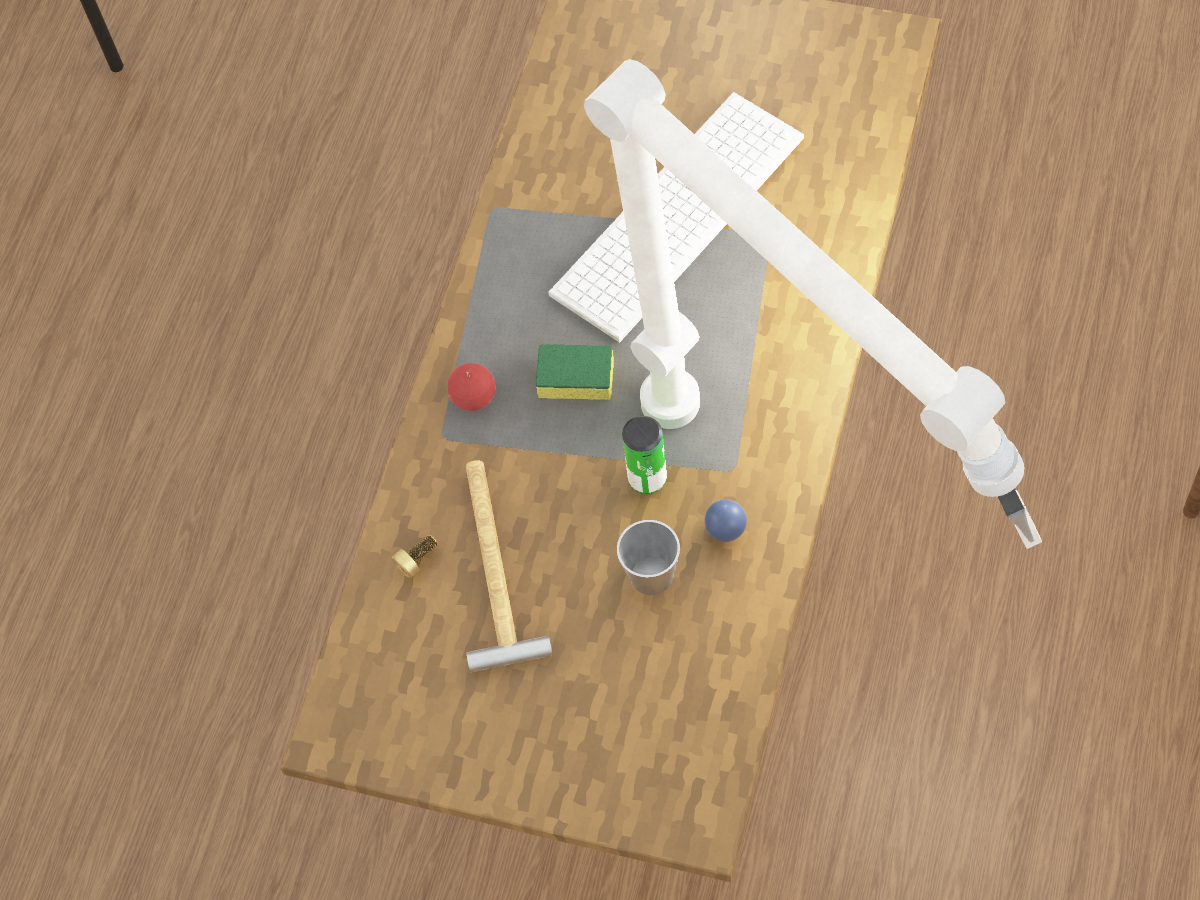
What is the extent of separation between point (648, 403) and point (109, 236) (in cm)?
168.4

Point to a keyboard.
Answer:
(686, 217)

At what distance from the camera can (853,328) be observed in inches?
92.03

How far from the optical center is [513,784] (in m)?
2.78

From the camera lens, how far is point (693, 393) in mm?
2981

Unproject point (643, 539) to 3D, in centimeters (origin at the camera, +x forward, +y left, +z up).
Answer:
(287.2, -5.8, -11.8)

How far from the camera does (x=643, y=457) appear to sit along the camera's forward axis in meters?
2.85

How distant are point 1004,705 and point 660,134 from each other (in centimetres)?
163.8

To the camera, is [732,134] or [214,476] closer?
[732,134]

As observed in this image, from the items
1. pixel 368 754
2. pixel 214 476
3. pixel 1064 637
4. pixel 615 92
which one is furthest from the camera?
pixel 214 476

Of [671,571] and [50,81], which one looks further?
[50,81]

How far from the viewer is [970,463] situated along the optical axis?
2374 mm

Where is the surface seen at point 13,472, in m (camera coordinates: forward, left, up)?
(4.036, 1.089, -0.042)

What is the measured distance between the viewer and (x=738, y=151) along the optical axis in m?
3.18

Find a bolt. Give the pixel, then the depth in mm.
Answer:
[413,556], 2910 mm

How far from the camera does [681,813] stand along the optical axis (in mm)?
2745

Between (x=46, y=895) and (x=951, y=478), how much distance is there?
1.73 metres

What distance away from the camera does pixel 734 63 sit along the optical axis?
3.28 meters

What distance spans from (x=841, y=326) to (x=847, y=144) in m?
0.91
